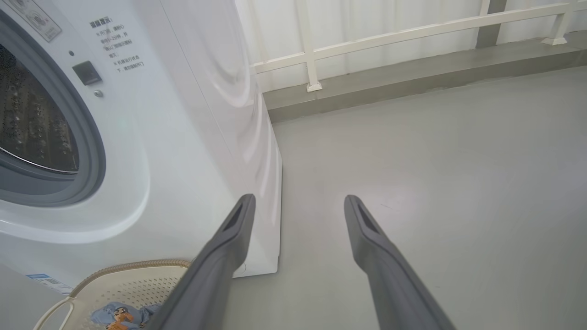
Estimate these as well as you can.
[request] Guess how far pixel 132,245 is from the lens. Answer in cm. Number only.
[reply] 41.1
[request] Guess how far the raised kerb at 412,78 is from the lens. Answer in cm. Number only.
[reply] 98.2
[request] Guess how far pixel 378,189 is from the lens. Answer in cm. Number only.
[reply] 64.0
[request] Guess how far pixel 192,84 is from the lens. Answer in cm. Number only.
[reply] 26.2
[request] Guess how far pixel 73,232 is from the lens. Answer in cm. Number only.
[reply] 40.9
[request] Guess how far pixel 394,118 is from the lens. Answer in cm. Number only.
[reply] 89.7
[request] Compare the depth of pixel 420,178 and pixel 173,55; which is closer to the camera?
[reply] pixel 173,55
